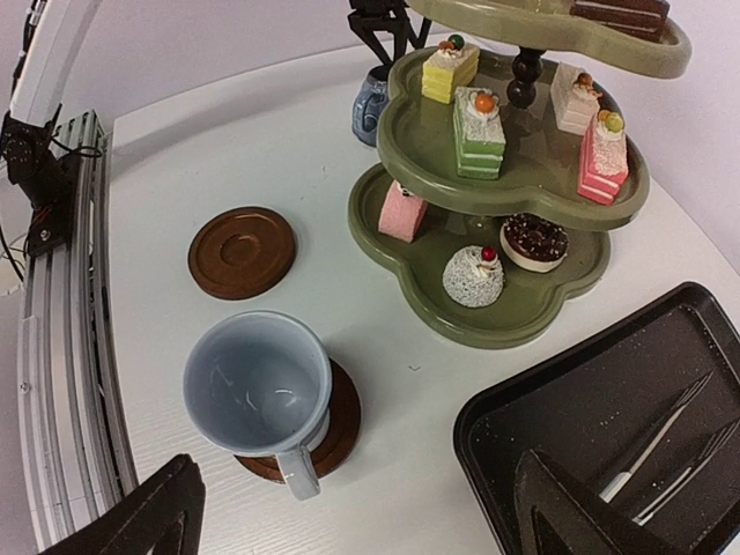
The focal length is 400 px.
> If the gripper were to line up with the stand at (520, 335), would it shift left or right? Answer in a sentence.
Pretty sure it's right.
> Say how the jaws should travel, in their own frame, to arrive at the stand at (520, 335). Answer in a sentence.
Go 0.138 meters right, 0.097 meters down and 0.201 meters forward.
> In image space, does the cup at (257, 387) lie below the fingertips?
No.
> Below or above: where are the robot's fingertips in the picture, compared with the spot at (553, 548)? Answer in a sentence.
The robot's fingertips appear above the spot at (553, 548) in the picture.
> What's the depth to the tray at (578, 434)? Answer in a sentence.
It's 0.278 meters away.
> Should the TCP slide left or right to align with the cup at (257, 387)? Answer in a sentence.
Pretty sure it's left.
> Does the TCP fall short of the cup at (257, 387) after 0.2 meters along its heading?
no
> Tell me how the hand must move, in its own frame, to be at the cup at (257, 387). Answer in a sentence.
The TCP reaches the cup at (257, 387) after a tool-frame translation of 0.069 meters left, 0.093 meters down and 0.138 meters forward.
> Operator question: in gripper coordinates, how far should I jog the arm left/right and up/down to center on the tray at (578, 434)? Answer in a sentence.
The sideways and vertical offset from the gripper's axis to the tray at (578, 434) is 0.181 meters right and 0.151 meters down.
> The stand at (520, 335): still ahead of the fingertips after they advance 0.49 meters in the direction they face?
no
